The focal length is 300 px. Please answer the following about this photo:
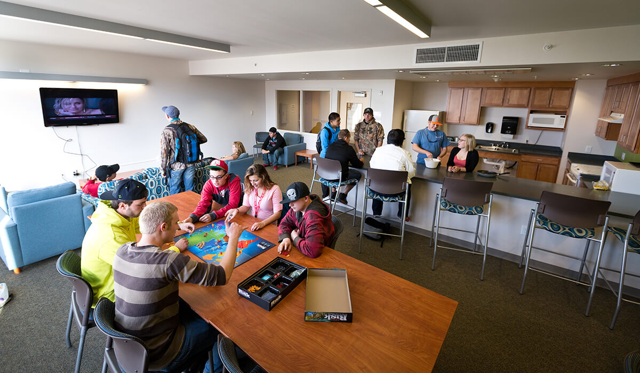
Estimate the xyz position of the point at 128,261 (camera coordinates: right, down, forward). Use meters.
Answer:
(-0.91, 0.36, 1.44)

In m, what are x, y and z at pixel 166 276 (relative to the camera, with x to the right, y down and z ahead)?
(-0.73, 0.43, 1.44)

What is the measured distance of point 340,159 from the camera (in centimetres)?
397

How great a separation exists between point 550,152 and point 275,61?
582cm

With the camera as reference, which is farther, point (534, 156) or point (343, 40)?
point (534, 156)

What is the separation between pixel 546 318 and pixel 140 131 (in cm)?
759

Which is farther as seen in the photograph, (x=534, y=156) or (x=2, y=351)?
(x=534, y=156)

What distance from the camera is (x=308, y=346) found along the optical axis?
1.32m

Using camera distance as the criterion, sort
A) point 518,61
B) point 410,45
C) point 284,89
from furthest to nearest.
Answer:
point 284,89, point 410,45, point 518,61

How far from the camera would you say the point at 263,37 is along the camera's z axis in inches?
158

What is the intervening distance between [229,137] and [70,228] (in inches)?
218

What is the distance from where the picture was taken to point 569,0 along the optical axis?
2.29 metres

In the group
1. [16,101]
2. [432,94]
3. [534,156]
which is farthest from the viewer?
[432,94]

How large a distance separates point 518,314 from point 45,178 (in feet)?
24.5

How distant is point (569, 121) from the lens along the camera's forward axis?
578 cm

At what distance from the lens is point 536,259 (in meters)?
3.39

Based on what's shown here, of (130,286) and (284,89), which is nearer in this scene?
(130,286)

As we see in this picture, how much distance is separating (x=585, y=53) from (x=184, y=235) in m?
4.34

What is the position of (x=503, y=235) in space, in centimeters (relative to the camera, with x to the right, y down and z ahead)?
(215, 57, 354)

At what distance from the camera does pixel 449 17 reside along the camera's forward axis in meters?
2.89

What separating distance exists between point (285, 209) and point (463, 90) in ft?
19.0

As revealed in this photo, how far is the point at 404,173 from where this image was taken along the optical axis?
3.39 m

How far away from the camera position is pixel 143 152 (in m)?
6.84
